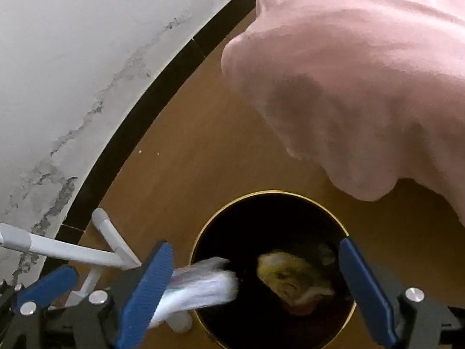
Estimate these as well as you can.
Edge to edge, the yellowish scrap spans 4 in.
